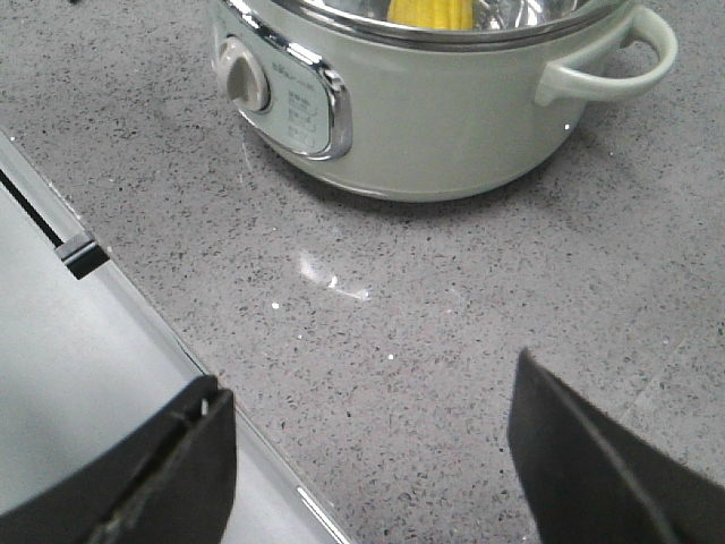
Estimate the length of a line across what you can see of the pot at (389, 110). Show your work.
Physical span ≈ 20.3 cm
Opposite edges: (231, 100), (615, 100)
Span in the image = 615 - 231 = 384 px
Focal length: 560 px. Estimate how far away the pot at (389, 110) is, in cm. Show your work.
Depth = focal length * physical span / span in the image = 560 * 20.3 / 384 = 29.6 cm
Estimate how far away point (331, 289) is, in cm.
33.1
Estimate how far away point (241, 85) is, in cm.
29.7
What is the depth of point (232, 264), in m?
0.335
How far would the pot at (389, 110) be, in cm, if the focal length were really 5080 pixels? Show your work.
Depth = focal length * physical span / span in the image = 5080 * 20.3 / 384 = 268.6 cm
